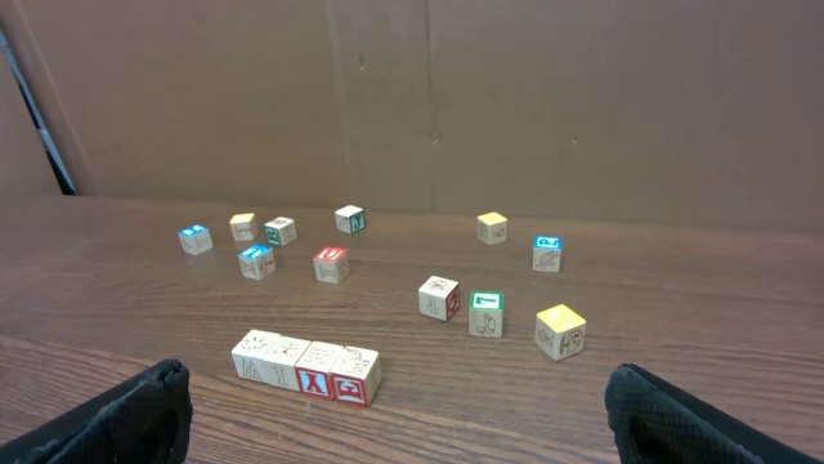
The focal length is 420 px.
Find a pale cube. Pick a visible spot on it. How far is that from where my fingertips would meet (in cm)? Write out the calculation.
Where the fingertips would meet: at (407, 384), depth ≈ 9.5 cm
Pale cube: at (559, 322), depth ≈ 34.7 cm
Ahead = object depth - fingertip depth = 34.7 - 9.5 = 25.2 cm
Right of the fingertips ≈ 12.6 cm
Down from the fingertips ≈ 4.2 cm
Distance = sqrt(ahead^2 + right^2 + down^2) = sqrt(25.2^2 + 12.6^2 + 4.2^2) = 28.5 cm
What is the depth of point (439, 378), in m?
0.34
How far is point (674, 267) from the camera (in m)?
0.46
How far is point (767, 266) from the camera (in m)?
0.45
